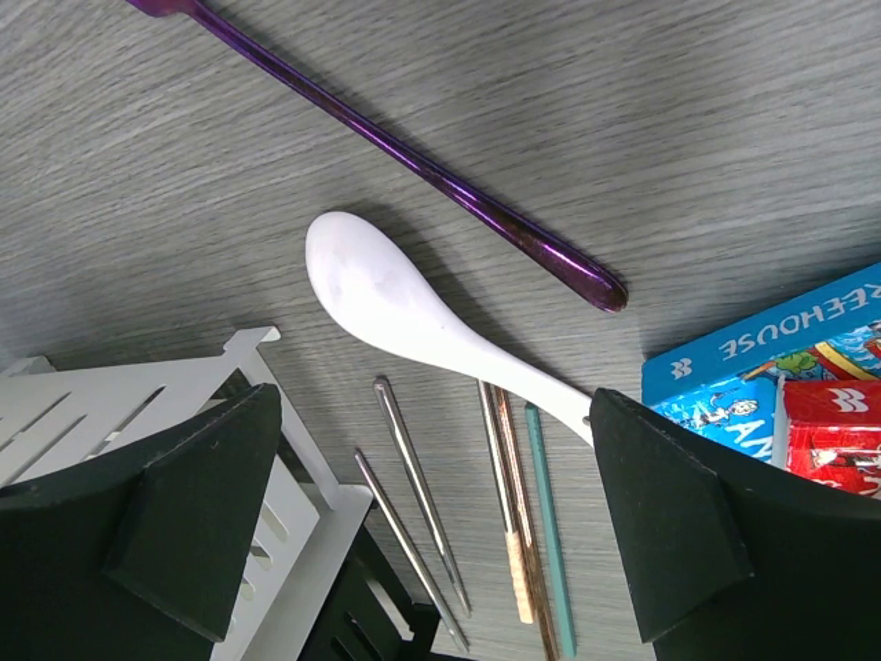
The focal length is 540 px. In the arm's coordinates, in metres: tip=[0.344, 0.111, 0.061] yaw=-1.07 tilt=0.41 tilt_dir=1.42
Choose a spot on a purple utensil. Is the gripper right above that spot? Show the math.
Purple utensil: pixel (413, 157)
Where the gripper would land: (468, 327)
Error right in the picture ≈ -0.021 m
Error up in the picture ≈ 0.051 m
Picture right, in the arm's axes = (cos(yaw), sin(yaw)) = (cos(-1.07), sin(-1.07)) = (0.480, -0.877)
Picture up, in the arm's axes = (-sin(yaw), cos(yaw)) = (0.877, 0.480)
Move = error right × picture right + error up × picture up = -0.021 × (0.480, -0.877) + 0.051 × (0.877, 0.480) = (0.035, 0.043) m
Goal = tip + move = (0.344, 0.111) + (0.035, 0.043) = (0.379, 0.154) m
Distance to move = √(0.035² + 0.043²) = 0.055 m
Lined up (within 0.02 m)? 0.055 ≥ 0.02, so no
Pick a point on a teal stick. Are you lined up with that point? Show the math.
Teal stick: pixel (552, 539)
Where the gripper would land: (468, 327)
Error right in the picture ≈ 0.040 m
Error up in the picture ≈ -0.116 m
Picture right, in the arm's axes = (cos(yaw), sin(yaw)) = (cos(-1.07), sin(-1.07)) = (0.480, -0.877)
Picture up, in the arm's axes = (-sin(yaw), cos(yaw)) = (0.877, 0.480)
Move = error right × picture right + error up × picture up = 0.040 × (0.480, -0.877) + (-0.116) × (0.877, 0.480) = (-0.083, -0.091) m
Goal = tip + move = (0.344, 0.111) + (-0.083, -0.091) = (0.261, 0.020) m
Distance to move = √((-0.083)² + (-0.091)²) = 0.123 m
Lined up (within 0.02 m)? 0.123 ≥ 0.02, so no
